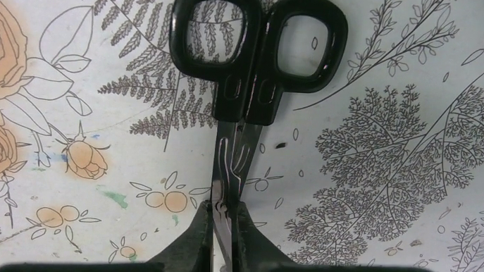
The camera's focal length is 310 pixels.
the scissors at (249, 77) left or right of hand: right
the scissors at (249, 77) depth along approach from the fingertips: 1.8cm
